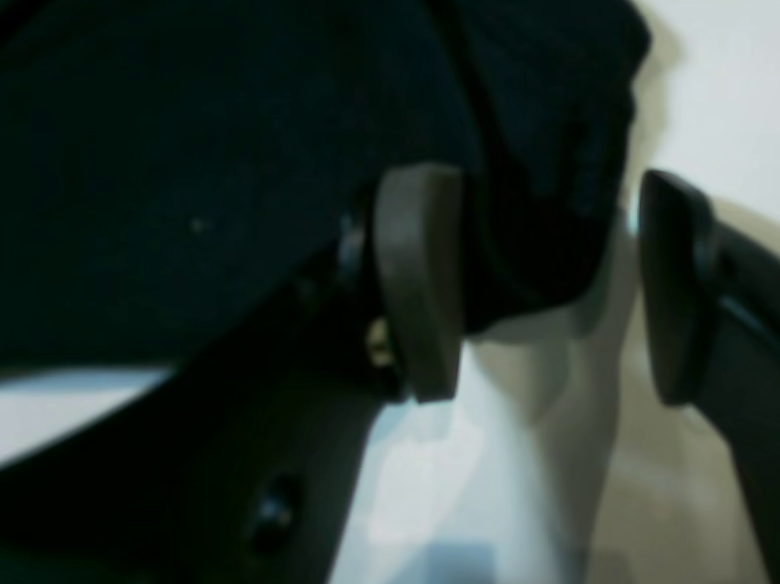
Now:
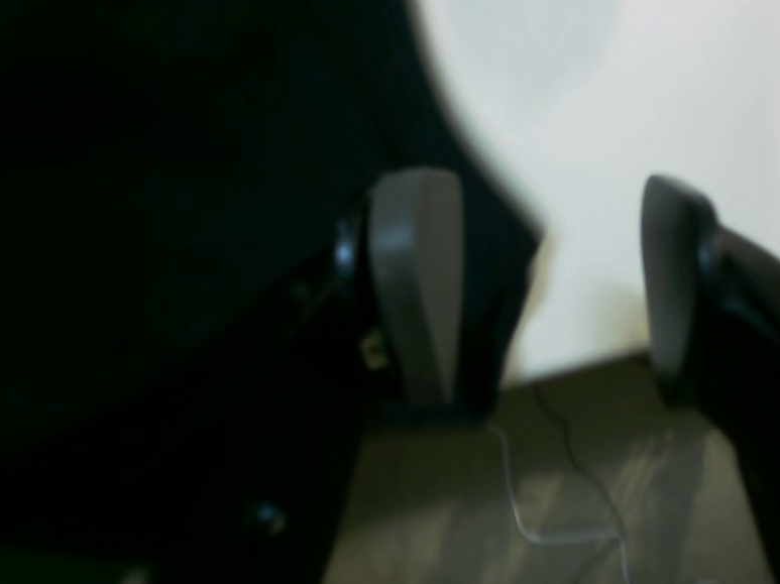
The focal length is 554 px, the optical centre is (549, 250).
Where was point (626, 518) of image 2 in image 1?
out of view
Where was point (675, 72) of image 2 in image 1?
out of view
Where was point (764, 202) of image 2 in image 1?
out of view
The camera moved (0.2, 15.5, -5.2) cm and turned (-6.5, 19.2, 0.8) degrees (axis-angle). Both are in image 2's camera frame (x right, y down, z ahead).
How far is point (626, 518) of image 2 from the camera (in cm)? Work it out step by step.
Match in image 1: out of view, so can't triangulate
Depth: about 113.7 cm
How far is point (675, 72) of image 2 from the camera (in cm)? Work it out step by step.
Match in image 1: out of view, so can't triangulate
Depth: about 21.0 cm
